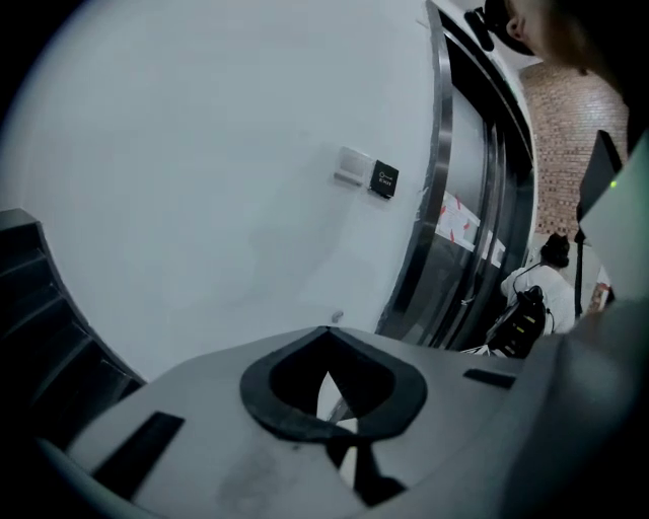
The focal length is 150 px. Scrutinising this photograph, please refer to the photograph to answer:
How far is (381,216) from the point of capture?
42.8cm

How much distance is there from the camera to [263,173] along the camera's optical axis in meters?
0.32

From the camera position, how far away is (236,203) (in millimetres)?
323

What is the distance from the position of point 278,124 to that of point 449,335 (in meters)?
1.68

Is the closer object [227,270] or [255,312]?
[227,270]

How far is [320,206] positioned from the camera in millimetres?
377

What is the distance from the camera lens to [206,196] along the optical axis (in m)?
0.30

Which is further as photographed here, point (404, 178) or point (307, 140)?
point (404, 178)

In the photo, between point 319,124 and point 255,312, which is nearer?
point 319,124

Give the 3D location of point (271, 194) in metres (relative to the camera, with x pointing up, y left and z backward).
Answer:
(0.154, 0.130, -0.339)

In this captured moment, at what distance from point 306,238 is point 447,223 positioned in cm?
82.7

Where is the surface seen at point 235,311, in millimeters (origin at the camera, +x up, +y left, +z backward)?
(-153, 257, -388)

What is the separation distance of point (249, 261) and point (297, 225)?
0.498ft

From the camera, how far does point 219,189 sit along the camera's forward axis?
30.2cm

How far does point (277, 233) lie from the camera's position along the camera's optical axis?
367 mm

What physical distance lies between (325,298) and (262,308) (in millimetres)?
186

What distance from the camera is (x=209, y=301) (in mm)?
360
